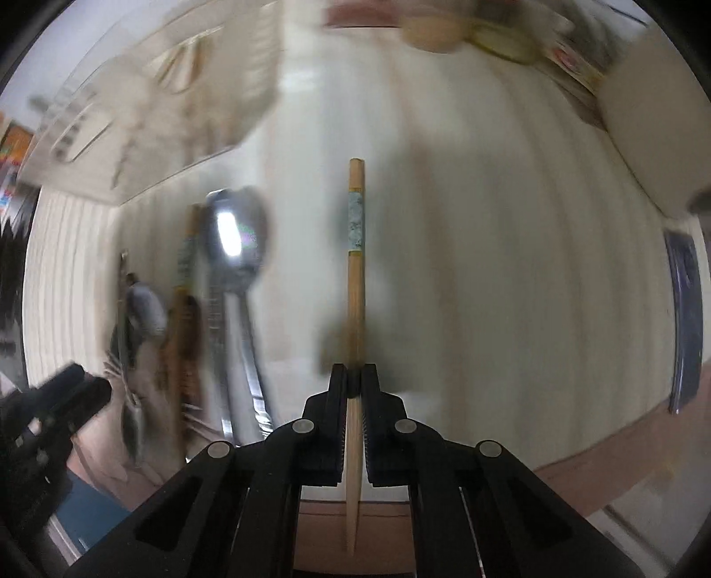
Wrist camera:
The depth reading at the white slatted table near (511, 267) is 12.6 cm.
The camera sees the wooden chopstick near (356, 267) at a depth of 13.1 cm.
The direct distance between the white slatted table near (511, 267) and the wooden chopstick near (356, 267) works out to 8.2 cm.
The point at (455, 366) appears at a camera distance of 12.8 cm.
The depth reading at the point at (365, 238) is 13.6 cm.
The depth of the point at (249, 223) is 14.4 cm.
